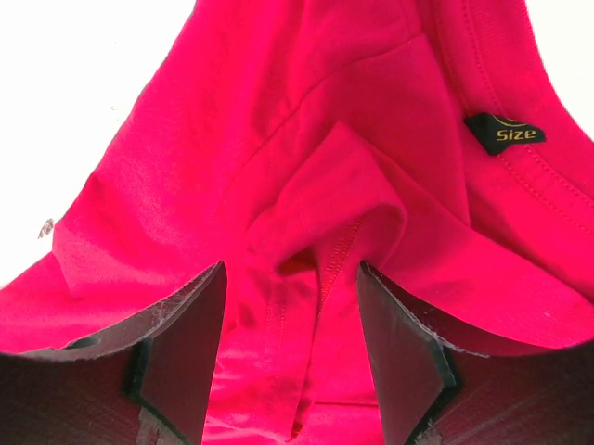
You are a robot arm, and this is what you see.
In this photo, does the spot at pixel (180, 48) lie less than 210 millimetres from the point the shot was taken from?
yes
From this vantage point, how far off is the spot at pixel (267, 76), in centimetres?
13.5 centimetres
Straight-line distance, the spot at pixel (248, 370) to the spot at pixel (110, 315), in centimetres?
9.1 centimetres
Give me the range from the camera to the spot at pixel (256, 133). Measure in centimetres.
14.5 centimetres
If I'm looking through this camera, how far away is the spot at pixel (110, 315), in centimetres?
20.8 centimetres
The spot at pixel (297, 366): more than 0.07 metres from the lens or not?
yes
